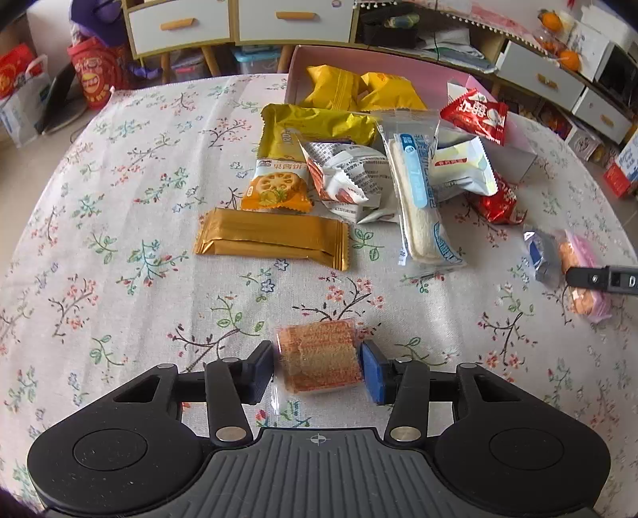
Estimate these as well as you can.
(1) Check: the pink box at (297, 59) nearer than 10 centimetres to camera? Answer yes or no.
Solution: No
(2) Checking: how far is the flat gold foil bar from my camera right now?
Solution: Roughly 19.2 centimetres
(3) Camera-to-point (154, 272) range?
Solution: Roughly 18.5 centimetres
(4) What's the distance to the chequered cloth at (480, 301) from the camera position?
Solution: I can't tell, because I don't see any chequered cloth.
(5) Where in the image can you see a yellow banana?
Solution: I can't answer that: there isn't a yellow banana in the photo.
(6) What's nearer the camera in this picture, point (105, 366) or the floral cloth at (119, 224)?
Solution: Point (105, 366)
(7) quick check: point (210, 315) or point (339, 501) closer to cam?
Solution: Point (339, 501)
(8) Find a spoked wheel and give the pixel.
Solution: There isn't a spoked wheel in this view.
